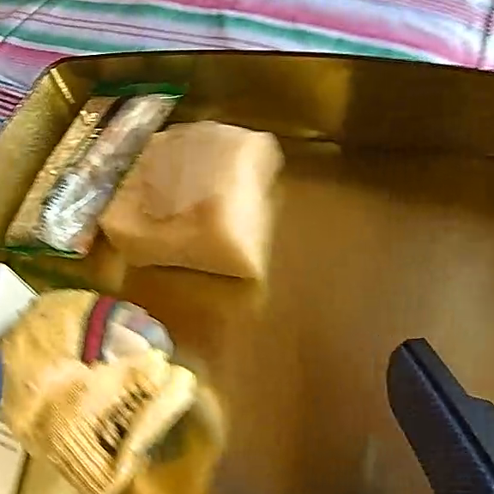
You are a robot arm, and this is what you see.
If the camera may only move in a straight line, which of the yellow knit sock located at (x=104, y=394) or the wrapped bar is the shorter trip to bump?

The yellow knit sock

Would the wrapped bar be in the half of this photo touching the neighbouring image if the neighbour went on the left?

Yes

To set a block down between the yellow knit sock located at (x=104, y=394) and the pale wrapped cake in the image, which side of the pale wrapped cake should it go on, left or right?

Left

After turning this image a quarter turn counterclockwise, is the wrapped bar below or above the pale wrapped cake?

Below

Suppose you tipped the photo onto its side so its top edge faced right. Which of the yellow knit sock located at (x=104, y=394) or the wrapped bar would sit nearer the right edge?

The wrapped bar

